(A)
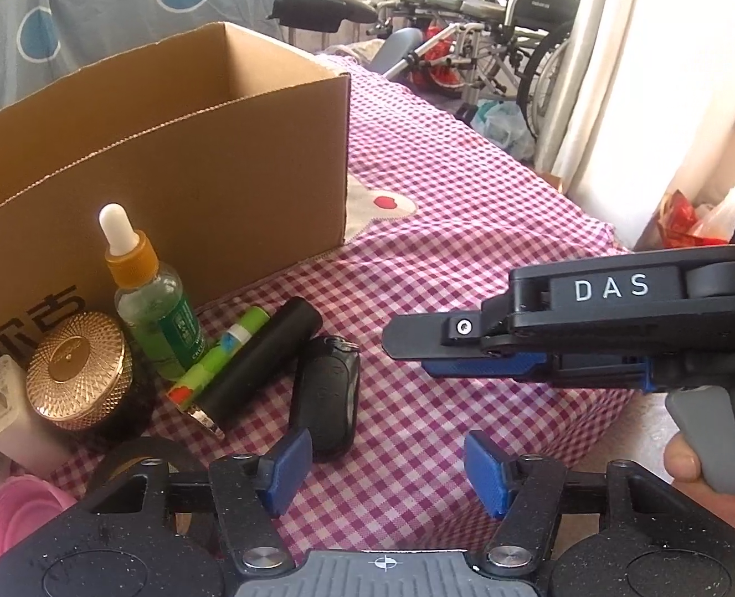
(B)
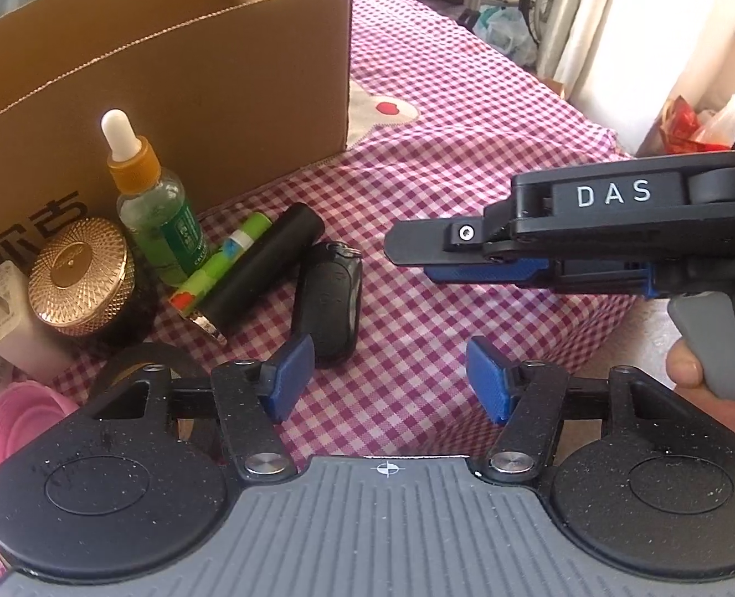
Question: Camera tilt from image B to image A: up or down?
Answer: Up.

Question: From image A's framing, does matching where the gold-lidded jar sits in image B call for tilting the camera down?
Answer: Yes.

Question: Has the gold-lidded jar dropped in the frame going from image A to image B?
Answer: No.

